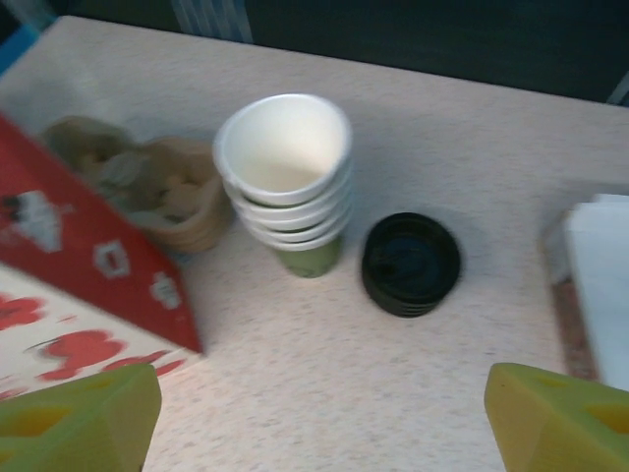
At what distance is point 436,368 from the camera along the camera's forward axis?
1.142ft

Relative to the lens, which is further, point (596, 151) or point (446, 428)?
point (596, 151)

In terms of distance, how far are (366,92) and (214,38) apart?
0.27 meters

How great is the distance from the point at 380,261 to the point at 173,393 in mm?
231

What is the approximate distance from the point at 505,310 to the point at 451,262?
0.08 meters

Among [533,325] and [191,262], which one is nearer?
[533,325]

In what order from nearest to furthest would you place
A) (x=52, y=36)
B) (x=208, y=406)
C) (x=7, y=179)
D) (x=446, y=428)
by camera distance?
(x=7, y=179)
(x=446, y=428)
(x=208, y=406)
(x=52, y=36)

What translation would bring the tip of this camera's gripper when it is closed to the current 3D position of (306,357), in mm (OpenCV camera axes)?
(-11, 77, 271)

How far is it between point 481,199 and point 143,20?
0.60 meters

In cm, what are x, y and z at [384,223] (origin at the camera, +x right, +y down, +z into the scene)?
(6.4, -1.5, 35.7)

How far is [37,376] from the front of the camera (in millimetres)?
263

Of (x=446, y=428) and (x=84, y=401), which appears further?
(x=446, y=428)

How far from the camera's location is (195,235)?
35.6 centimetres

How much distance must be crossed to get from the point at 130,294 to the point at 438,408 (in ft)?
0.89

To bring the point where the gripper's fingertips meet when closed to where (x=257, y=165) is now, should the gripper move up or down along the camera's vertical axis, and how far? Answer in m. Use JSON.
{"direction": "up", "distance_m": 0.091}

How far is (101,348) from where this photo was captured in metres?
0.27

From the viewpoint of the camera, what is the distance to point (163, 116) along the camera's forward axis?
1.755ft

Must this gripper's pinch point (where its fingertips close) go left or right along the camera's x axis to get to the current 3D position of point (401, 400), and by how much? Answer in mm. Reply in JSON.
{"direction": "right", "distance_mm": 74}

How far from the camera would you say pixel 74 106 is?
1.855ft

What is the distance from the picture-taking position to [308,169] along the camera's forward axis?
1.016 feet

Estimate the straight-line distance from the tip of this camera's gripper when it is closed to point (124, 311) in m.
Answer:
0.21

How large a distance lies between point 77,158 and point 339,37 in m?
0.37

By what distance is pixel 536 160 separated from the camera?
0.44 metres

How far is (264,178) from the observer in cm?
30.2

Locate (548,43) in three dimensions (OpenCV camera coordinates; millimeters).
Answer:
(266, -224, 435)

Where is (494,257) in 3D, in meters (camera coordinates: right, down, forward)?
(0.183, 0.018, 0.392)

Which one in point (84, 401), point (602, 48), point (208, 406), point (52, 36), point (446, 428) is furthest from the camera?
point (52, 36)
